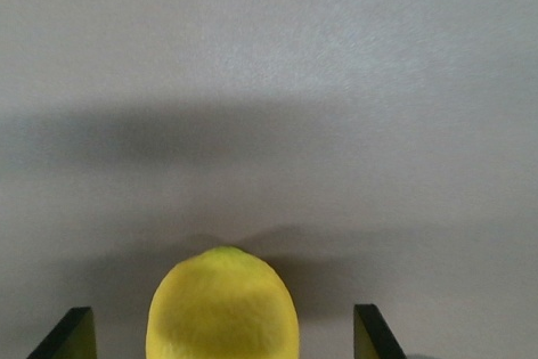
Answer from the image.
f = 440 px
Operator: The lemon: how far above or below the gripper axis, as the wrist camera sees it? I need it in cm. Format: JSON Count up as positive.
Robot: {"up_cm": -0.5}
